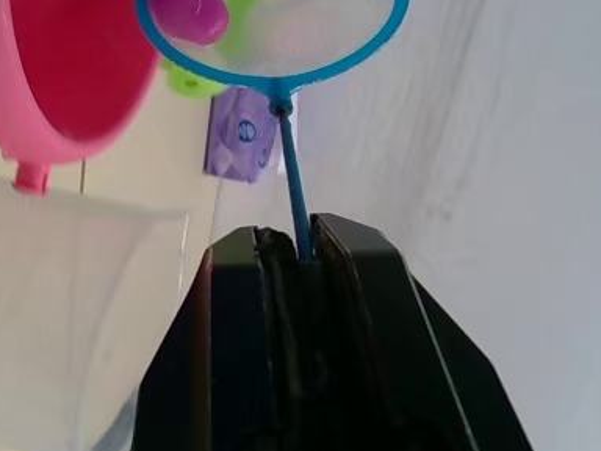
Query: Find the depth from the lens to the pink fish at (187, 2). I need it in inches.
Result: Somewhere near 6.4 inches.
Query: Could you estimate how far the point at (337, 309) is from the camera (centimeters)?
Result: I'd say 7.0 centimeters.
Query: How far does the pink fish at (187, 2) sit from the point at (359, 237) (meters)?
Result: I'd say 0.111 meters.
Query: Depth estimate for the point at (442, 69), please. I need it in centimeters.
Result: 71.3 centimeters or so.
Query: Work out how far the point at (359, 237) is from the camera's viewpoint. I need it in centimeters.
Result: Roughly 7.9 centimeters.
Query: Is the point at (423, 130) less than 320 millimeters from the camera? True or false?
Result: false
